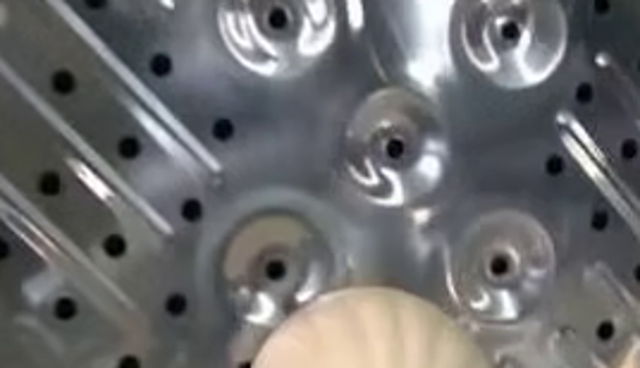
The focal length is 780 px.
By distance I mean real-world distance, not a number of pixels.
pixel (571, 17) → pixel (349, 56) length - 7.2cm
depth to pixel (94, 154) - 21.9cm
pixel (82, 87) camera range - 21.8cm
